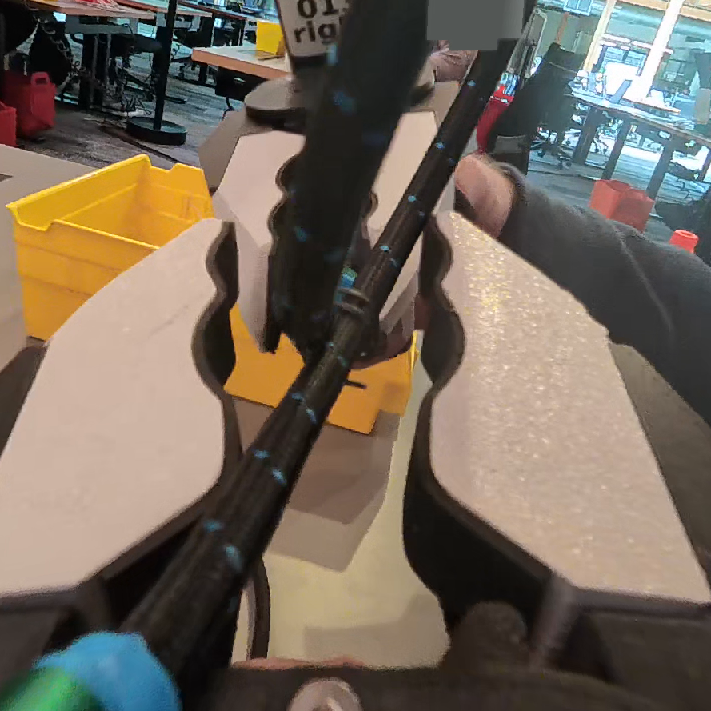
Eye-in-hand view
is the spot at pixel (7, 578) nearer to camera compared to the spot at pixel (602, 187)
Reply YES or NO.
YES.
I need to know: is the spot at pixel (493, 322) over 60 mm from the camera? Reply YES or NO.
YES.
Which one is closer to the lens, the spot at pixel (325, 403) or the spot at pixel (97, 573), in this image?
spot at pixel (97, 573)
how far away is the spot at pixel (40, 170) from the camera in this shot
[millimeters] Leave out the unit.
795
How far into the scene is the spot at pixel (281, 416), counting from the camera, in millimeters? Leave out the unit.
91
